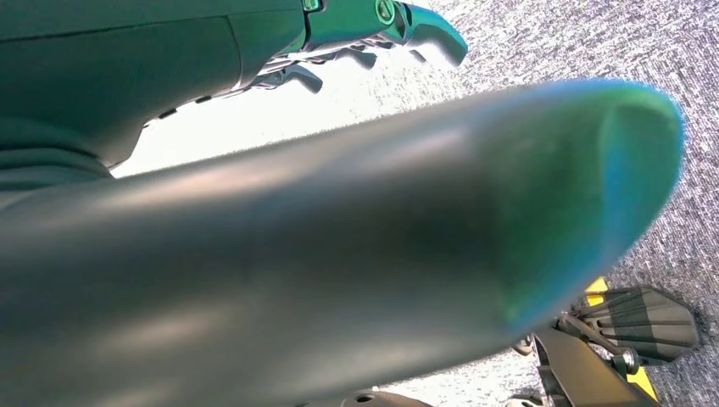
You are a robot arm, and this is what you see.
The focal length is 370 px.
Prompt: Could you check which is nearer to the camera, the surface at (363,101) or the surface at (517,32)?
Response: The closer one is the surface at (517,32).

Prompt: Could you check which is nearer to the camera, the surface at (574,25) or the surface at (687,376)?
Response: The closer one is the surface at (687,376).

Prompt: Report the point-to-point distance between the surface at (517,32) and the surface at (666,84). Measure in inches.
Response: Around 8.1 in, point to point.

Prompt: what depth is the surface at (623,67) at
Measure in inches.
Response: Depth: 18.2 in.

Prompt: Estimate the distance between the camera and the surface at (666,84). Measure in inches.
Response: About 17.2 in from the camera.

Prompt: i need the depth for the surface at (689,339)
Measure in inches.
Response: About 16.3 in.

